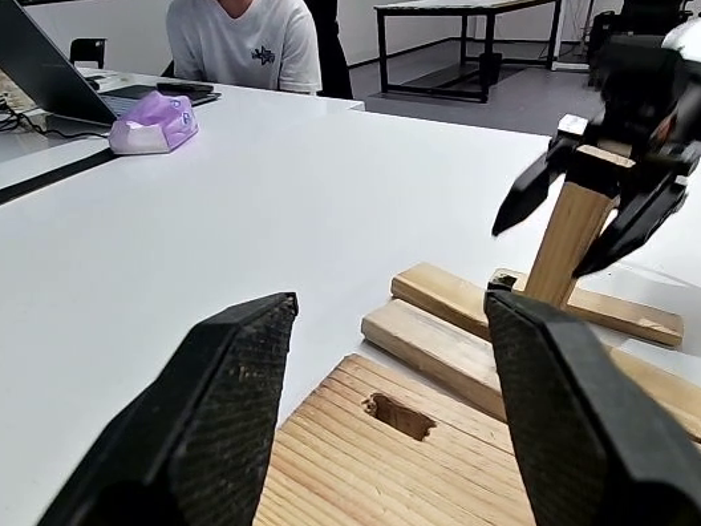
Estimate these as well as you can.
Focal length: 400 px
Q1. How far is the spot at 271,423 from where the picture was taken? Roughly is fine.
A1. 8cm

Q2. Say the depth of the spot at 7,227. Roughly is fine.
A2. 49cm

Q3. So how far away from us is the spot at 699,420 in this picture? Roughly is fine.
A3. 20cm

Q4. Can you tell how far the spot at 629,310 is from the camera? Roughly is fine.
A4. 27cm

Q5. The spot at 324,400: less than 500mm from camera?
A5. yes

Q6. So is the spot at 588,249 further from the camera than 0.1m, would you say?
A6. yes

